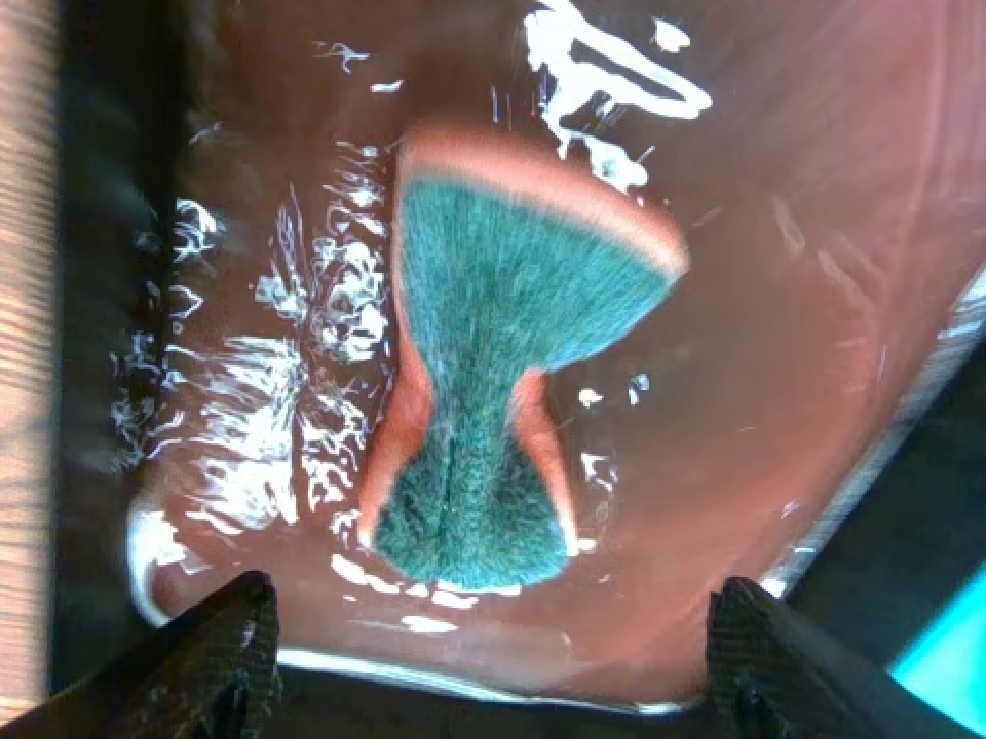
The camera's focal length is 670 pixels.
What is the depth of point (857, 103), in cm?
12.5
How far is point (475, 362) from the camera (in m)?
0.118
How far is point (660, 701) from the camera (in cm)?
21.1
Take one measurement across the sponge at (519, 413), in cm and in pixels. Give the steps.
True span ≈ 9.0 cm
Opposite edges: (500, 585), (550, 151)
Span in the image = √((550 − 500)² + (585 − 151)²) = 437 px
